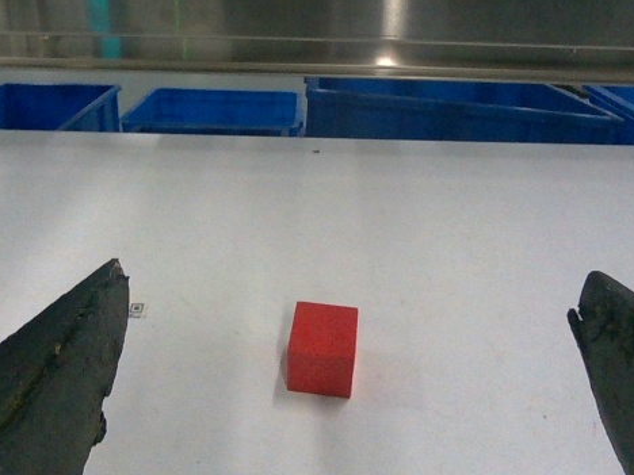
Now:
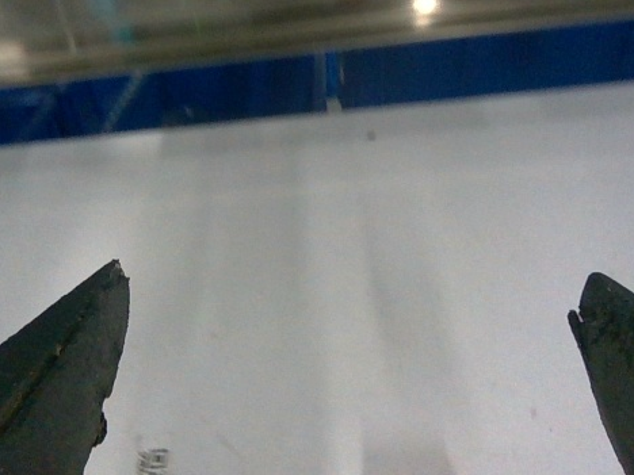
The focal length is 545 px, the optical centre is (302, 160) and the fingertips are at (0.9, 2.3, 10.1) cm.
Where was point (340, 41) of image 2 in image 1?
[308, 74]
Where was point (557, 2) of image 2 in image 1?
[493, 70]
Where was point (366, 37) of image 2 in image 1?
[330, 74]
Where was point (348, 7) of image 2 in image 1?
[321, 52]
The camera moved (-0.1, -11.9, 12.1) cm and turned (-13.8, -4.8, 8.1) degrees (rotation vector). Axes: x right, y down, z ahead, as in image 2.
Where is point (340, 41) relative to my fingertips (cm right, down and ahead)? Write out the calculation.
Same point in image 1: (308, 74)
Lens distortion: small
Without the rotation = (308, 74) rotated by (13.8, 4.8, -8.1) degrees = (333, -72)
Shift in y = -72 - 41 = -113 px
Pixels from centre = -72 - 160 = -232 px
Depth = (focal length * move down - pixels from centre * move ahead) / shift = (545 * (-11.9) - (-232) * 12.1) / (-113) = (-6485.5 - (-2807.2)) / (-113) = -3678.3 / (-113) = 32.6 cm
Right of the camera = (x - centre x) * depth / focal length = (340 - 302) * 32.6 / 545 = 2.3 cm
Down from the camera = (y - centre y) * depth / focal length = (41 - 160) * 32.6 / 545 = -7.1 cm
Offset = (right, down, depth) - fingertips = (2.3, -7.1, 32.6) - (0.9, 2.3, 10.1) = (1.4, -9.4, 22.5) cm
Would the fingertips close on that exact spot? no
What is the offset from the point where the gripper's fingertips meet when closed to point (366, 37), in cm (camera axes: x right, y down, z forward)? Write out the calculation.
Same point in image 1: (330, 74)
Lens distortion: small
Without the rotation = (330, 74) rotated by (13.8, 4.8, -8.1) degrees = (357, -76)
Shift in y = -76 - 37 = -113 px
Pixels from centre = -76 - 160 = -236 px
Depth = (focal length * move down - pixels from centre * move ahead) / shift = (545 * (-11.9) - (-236) * 12.1) / (-113) = (-6485.5 - (-2855.6)) / (-113) = -3629.9 / (-113) = 32.1 cm
Right of the camera = (x - centre x) * depth / focal length = (366 - 302) * 32.1 / 545 = 3.8 cm
Down from the camera = (y - centre y) * depth / focal length = (37 - 160) * 32.1 / 545 = -7.2 cm
Offset = (right, down, depth) - fingertips = (3.8, -7.2, 32.1) - (0.9, 2.3, 10.1) = (2.9, -9.5, 22.0) cm
Would the fingertips close on that exact spot? no
